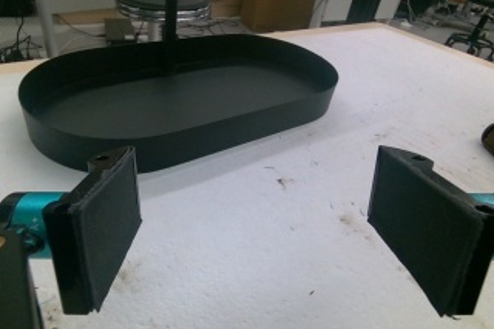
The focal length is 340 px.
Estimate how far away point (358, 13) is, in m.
1.331
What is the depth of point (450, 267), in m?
0.073
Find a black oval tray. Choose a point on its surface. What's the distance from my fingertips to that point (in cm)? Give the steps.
Where the fingertips would meet: pixel (254, 186), depth: about 11.4 cm
Black oval tray: pixel (261, 110), depth: about 26.4 cm
Forward = object depth - fingertip depth = 26.4 - 11.4 = 15.0 cm
Right of the fingertips: about 1.9 cm
Down from the fingertips: about -4.9 cm
Total distance = sqrt(forward^2 + right^2 + down^2) = sqrt(15.0^2 + 1.9^2 + (-4.9)^2) = 15.9 cm
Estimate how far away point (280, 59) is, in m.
0.401
